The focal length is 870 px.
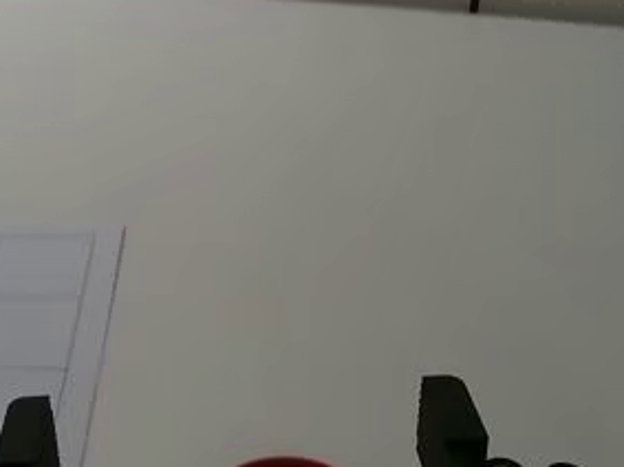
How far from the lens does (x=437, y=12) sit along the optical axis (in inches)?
18.28

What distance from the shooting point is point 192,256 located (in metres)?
0.341

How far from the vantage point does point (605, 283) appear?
343 millimetres

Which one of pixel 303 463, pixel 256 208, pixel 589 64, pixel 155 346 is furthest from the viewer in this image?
pixel 589 64

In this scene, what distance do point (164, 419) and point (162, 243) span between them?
0.082m

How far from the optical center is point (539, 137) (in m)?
0.399

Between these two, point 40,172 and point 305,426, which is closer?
point 305,426

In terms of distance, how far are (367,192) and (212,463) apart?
14.1 cm

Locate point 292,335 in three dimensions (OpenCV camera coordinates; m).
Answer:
(-0.008, 0.037, 0.317)

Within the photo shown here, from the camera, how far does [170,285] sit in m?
0.330

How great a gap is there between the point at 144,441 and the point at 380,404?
80 mm

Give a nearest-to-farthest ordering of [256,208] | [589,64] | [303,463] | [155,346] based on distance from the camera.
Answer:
[303,463] → [155,346] → [256,208] → [589,64]

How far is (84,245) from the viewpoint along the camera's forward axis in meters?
0.341

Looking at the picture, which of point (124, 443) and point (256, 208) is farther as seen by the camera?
point (256, 208)

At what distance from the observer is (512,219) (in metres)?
0.364

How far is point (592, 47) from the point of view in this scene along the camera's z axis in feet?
1.464

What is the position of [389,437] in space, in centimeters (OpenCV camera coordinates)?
(2.4, 6.6, 29.0)

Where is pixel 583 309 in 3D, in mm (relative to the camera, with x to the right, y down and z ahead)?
(99, 28, 334)

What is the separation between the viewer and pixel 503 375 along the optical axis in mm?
311

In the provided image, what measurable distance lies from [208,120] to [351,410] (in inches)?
6.43

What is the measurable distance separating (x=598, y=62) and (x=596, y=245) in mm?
123

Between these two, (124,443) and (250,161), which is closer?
(124,443)

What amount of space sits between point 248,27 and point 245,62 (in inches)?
1.23
